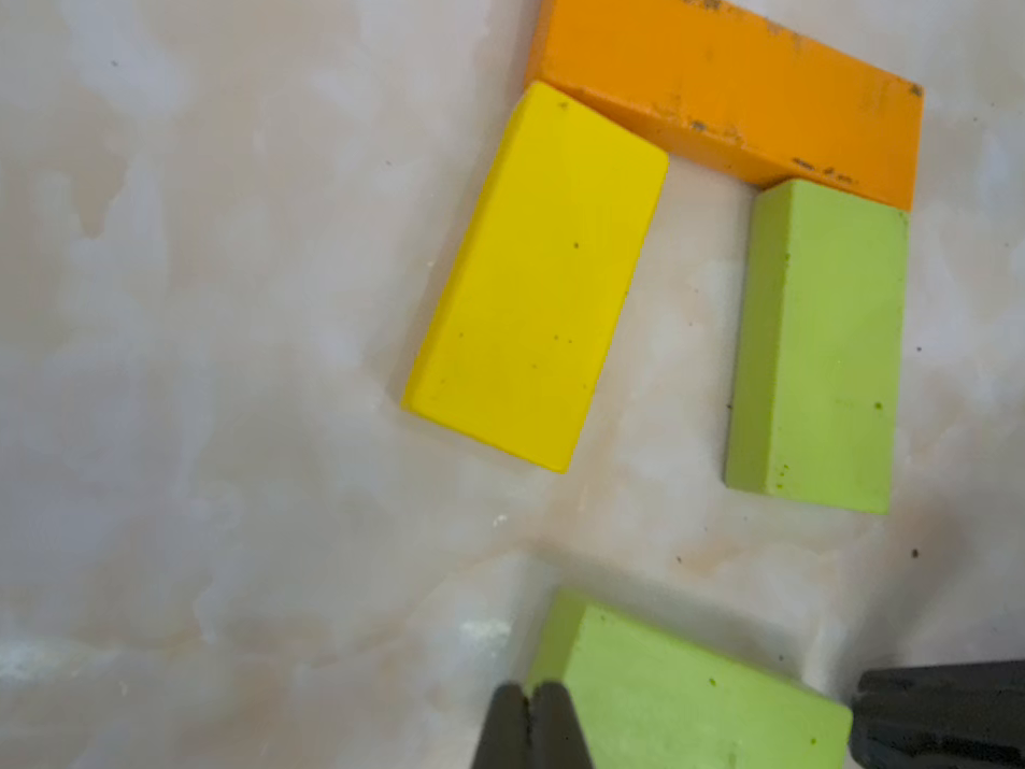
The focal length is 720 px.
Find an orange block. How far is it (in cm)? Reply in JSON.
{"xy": [729, 69], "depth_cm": 14.4}
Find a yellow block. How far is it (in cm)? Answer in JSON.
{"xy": [539, 282], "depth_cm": 12.6}
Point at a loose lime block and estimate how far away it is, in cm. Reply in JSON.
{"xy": [695, 739], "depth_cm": 12.7}
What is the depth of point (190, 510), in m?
0.12
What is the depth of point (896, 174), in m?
0.15
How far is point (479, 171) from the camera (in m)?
0.14
